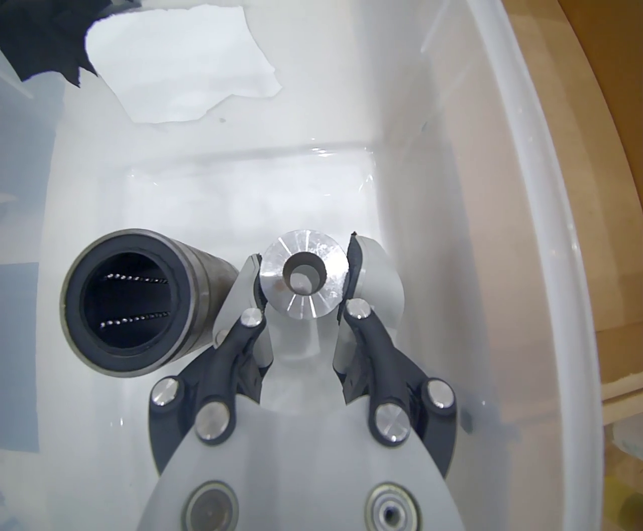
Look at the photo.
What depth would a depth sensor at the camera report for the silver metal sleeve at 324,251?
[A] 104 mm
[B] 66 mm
A
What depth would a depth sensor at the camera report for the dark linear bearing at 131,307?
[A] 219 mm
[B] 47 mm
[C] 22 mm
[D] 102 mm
D
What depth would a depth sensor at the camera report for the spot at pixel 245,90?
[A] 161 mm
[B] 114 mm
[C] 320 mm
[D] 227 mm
B
